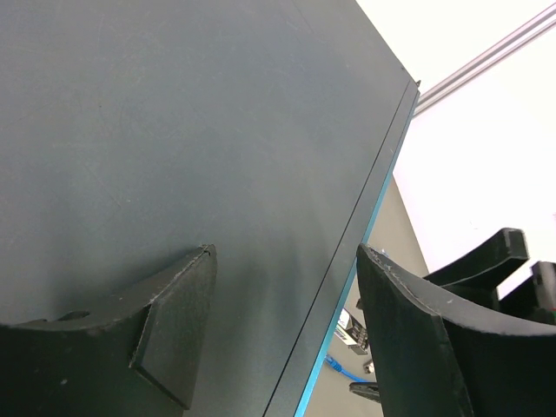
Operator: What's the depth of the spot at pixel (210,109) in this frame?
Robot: around 18.0 centimeters
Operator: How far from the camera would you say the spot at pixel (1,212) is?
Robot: around 11.1 centimeters
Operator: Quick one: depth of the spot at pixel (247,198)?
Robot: around 17.7 centimeters
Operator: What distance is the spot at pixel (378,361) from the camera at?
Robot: around 11.5 centimeters
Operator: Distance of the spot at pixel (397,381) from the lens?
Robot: around 9.5 centimeters
